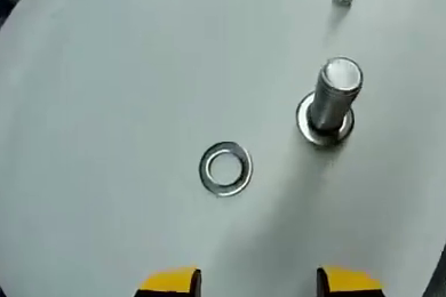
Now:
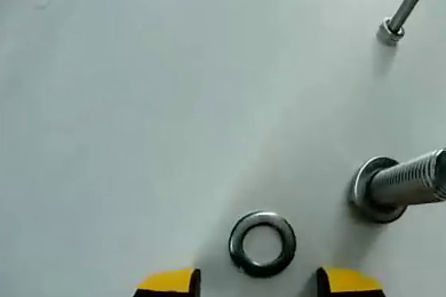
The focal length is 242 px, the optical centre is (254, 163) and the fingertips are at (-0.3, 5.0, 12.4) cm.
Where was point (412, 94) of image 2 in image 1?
[365, 45]
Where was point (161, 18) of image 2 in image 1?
[157, 13]
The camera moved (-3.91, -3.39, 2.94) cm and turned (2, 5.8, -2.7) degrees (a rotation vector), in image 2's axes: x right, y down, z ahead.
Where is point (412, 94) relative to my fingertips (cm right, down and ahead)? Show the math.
In image 1: (365, 45)
Lens distortion: too large to triangulate
Estimated depth ~ 14.5 cm
Right of the camera ~ 11.6 cm
Down from the camera ~ -5.1 cm
Offset = (right, down, depth) - fingertips = (11.6, -5.1, 14.5) - (-0.3, 5.0, 12.4) = (11.9, -10.1, 2.1) cm
Between the fingers? no
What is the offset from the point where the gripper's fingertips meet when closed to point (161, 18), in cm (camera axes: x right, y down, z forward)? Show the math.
In image 1: (157, 13)
Lens distortion: too large to triangulate
Estimated depth ~ 16.4 cm
Right of the camera ~ -7.7 cm
Down from the camera ~ -12.0 cm
Offset = (right, down, depth) - fingertips = (-7.7, -12.0, 16.4) - (-0.3, 5.0, 12.4) = (-7.4, -17.0, 4.0) cm
Between the fingers? no
